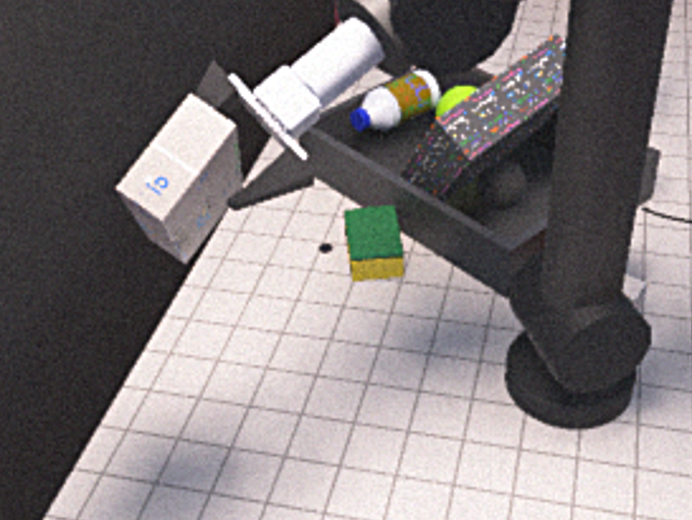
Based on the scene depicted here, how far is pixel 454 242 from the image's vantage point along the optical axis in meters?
1.179

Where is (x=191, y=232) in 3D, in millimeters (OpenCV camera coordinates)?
(-121, -22, 758)

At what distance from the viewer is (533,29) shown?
1.704 metres

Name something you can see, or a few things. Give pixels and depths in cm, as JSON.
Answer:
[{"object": "bottle", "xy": [396, 102], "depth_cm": 134.9}, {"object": "sponge", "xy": [373, 244], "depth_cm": 118.2}, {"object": "box", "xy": [487, 123], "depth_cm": 115.0}]

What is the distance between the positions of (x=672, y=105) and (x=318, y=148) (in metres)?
0.579

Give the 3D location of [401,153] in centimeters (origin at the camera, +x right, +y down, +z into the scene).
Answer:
(8.3, -15.7, 140.5)

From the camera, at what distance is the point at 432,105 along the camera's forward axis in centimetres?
139.6

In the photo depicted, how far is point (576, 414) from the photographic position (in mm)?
966

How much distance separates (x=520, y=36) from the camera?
168.4 centimetres

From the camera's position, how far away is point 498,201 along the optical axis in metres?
1.252

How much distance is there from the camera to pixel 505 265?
112.1cm

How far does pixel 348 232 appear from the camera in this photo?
3.952ft

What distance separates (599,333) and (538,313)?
0.218ft

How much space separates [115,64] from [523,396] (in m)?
0.663
